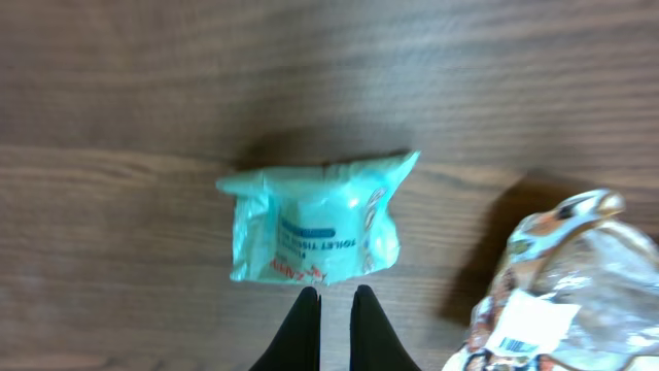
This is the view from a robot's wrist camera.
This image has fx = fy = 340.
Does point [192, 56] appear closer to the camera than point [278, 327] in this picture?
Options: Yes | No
Yes

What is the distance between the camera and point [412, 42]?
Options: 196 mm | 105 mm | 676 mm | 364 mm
196 mm

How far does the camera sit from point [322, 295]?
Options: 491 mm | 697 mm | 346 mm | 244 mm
244 mm

